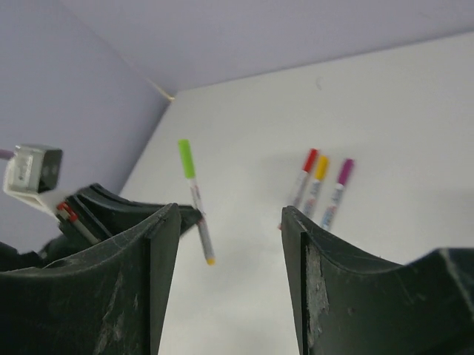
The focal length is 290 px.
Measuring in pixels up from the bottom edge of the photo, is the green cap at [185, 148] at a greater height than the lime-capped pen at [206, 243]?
yes
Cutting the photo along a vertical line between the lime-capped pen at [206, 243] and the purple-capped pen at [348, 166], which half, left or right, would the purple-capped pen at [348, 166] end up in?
right
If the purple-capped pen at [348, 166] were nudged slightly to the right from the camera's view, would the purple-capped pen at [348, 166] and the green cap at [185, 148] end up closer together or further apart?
further apart
